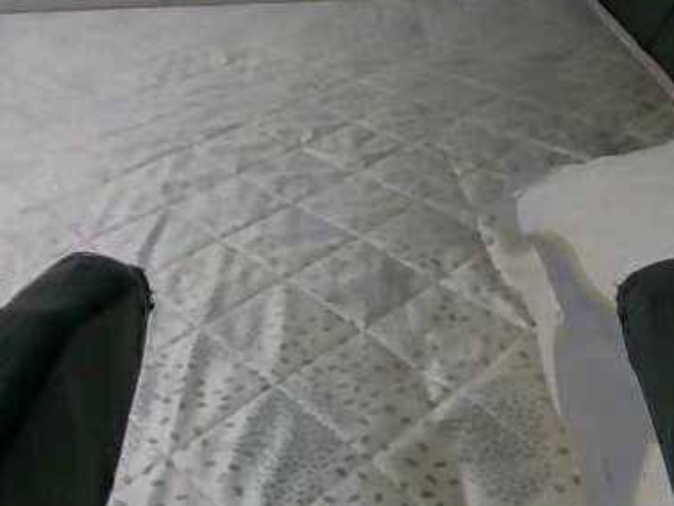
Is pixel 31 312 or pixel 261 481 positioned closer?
pixel 31 312

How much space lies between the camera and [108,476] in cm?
9.0

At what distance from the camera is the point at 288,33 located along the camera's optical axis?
3.825 ft

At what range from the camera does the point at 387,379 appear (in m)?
0.568

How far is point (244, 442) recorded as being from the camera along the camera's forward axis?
0.523 m

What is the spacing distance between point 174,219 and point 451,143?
1.097 ft

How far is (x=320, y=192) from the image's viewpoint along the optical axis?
2.573 ft

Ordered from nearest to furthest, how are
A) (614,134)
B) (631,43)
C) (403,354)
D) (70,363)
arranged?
1. (70,363)
2. (403,354)
3. (614,134)
4. (631,43)

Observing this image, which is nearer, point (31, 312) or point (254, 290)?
point (31, 312)

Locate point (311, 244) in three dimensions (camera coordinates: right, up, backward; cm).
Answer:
(-2.4, 0.9, -71.1)

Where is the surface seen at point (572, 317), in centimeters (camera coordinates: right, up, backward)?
(15.7, -4.3, -48.7)

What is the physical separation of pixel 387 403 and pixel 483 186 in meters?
0.319

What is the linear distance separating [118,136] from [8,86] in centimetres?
26.9

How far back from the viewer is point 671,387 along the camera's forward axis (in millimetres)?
93

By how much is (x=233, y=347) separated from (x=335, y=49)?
0.639 metres

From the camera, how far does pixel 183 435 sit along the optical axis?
0.528m

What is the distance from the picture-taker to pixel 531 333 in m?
0.605

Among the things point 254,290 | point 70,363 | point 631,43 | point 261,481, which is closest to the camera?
point 70,363

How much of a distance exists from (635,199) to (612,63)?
22.19 inches

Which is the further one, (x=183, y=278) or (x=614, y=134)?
(x=614, y=134)

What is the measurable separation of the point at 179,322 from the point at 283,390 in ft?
0.403

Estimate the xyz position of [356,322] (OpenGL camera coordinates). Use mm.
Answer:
(17, -59, -620)

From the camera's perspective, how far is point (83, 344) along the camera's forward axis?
80 mm
